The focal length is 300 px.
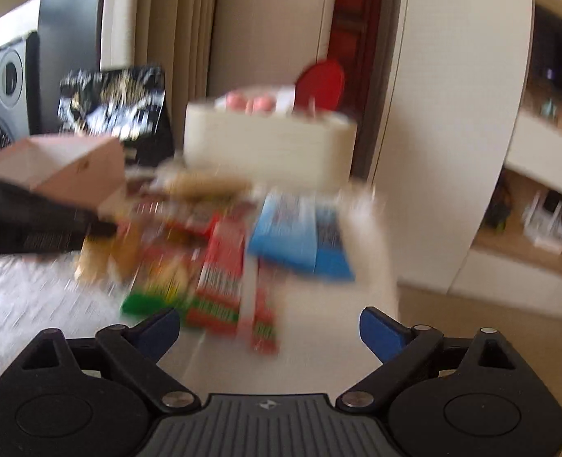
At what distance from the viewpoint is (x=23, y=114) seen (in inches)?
23.94

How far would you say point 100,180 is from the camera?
0.317m

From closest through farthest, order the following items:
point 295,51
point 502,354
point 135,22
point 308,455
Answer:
point 308,455
point 502,354
point 135,22
point 295,51

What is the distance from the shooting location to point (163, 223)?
0.868ft

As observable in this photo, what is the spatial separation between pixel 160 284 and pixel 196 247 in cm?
5.6

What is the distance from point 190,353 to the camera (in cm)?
17.7

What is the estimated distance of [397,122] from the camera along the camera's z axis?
850mm

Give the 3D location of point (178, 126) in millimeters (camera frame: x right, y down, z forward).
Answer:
(-241, -245, 672)

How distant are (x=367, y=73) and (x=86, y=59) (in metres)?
0.962

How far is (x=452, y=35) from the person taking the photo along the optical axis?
658 millimetres

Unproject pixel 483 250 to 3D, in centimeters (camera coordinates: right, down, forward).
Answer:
(76.0, 7.4, 95.8)

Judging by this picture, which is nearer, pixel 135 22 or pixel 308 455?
pixel 308 455

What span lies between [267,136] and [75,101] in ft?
1.163

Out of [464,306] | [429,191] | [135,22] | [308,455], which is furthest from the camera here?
[464,306]

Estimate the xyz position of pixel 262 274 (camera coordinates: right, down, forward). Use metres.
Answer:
(-0.015, 0.037, 0.241)

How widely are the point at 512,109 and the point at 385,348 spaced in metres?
1.001

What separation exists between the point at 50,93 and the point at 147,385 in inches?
34.86

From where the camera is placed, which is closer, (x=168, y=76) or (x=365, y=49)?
(x=168, y=76)

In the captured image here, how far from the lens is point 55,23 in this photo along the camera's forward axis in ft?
1.551

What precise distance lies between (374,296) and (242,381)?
137mm

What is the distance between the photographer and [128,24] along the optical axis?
40.6 cm

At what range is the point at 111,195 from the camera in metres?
0.344

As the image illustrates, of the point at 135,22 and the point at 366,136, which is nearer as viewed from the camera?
the point at 135,22
